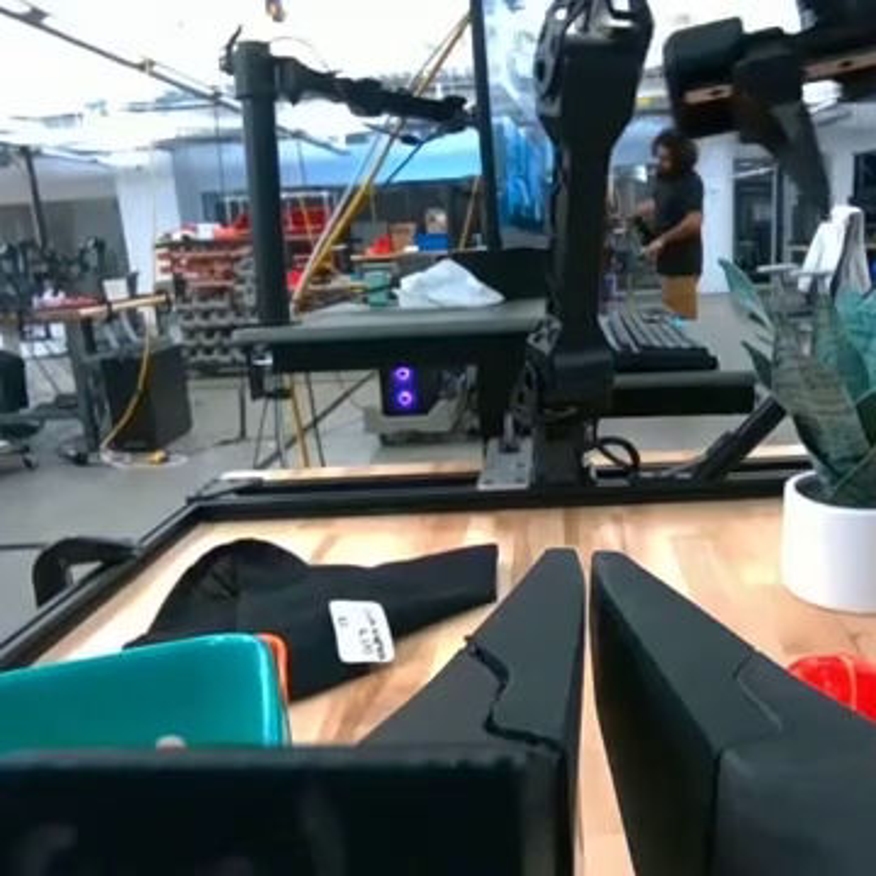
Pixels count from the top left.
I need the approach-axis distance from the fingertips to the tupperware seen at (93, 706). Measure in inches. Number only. 7
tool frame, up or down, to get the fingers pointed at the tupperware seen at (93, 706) down
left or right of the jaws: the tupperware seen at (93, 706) left
